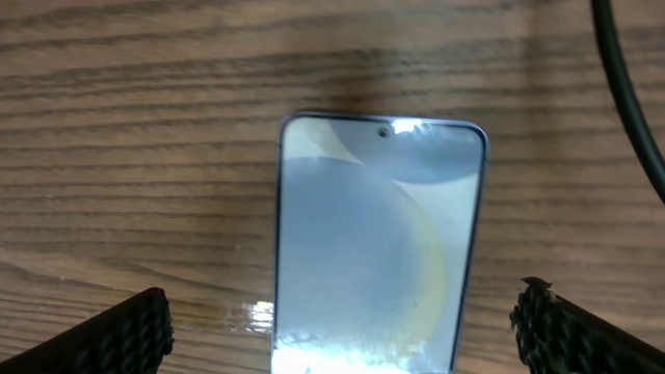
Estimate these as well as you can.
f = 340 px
Q1. In which direction and by how much should the end effector translate sideways to align with the phone at (381, 175) in metres? Roughly is fine.
A1. Right 0.02m.

Q2. how far ahead of the gripper tips is the phone at (381, 175) along its axis
Use metres. Roughly is fine.
A2. 0.04m.

Q3. In the gripper's frame of reference, is the phone at (381, 175) up or down from the jaws' axis, and how much in metres? Roughly is fine.
A3. Up 0.02m.

